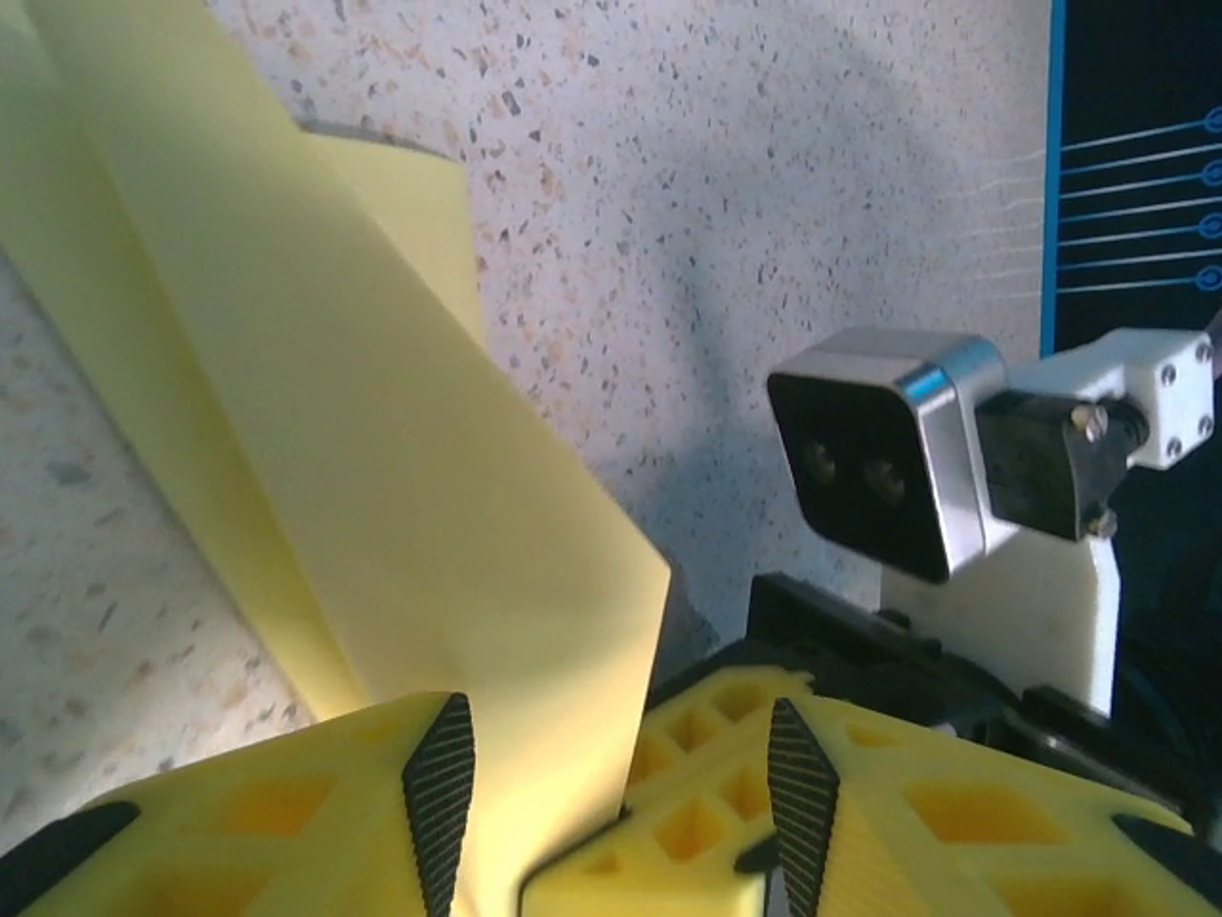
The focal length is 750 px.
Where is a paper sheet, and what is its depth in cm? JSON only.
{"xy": [235, 268], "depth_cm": 9.6}
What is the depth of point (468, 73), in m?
0.134
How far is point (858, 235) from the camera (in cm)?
26.9
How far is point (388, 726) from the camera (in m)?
0.079
